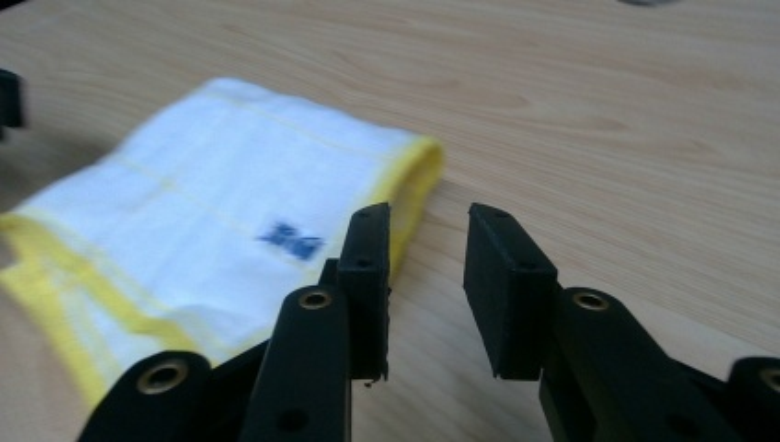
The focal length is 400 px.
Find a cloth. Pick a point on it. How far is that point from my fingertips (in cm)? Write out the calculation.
Where the fingertips would meet: at (420, 244), depth ≈ 11.2 cm
Cloth: at (170, 244), depth ≈ 13.9 cm
Forward = object depth - fingertip depth = 13.9 - 11.2 = 2.7 cm
Right of the fingertips ≈ -8.6 cm
Down from the fingertips ≈ 0.2 cm
Straight-line distance = √(forward² + right² + down²) = √(2.7² + (-8.6)² + 0.2²) = 9.0 cm
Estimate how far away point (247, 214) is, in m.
0.14
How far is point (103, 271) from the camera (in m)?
0.13
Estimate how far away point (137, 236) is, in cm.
14.4
